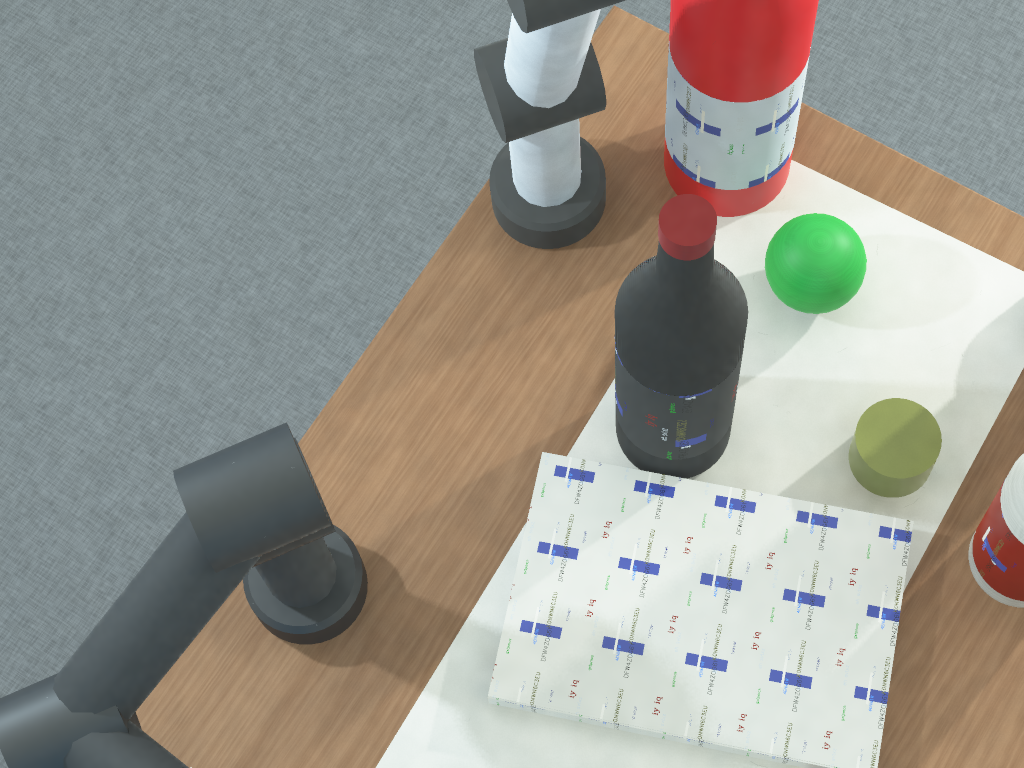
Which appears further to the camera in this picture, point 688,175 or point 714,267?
point 688,175

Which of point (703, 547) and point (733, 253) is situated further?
point (733, 253)

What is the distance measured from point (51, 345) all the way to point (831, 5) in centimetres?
93.1

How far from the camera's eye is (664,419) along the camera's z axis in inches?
44.82

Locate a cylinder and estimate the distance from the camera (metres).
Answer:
(894, 447), 1.199 metres

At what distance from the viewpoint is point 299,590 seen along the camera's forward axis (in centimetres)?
115.1

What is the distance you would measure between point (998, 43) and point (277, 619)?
1.24 m

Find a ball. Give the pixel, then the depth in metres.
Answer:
[815,263], 1.222 metres

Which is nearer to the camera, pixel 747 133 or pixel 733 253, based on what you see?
pixel 747 133

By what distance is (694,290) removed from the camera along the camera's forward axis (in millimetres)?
1019

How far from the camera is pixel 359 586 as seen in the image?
1.19m

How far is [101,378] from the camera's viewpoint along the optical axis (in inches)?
78.25

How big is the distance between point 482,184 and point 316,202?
18.1cm

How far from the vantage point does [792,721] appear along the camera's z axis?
1159mm

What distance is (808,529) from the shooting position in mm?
1204

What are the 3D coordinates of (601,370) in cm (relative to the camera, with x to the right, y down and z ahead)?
(6.0, -0.9, 127.1)

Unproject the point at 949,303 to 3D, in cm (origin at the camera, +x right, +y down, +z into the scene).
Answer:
(29.4, -5.4, 127.5)

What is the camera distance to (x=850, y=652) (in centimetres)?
117.3

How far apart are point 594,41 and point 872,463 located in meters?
0.38
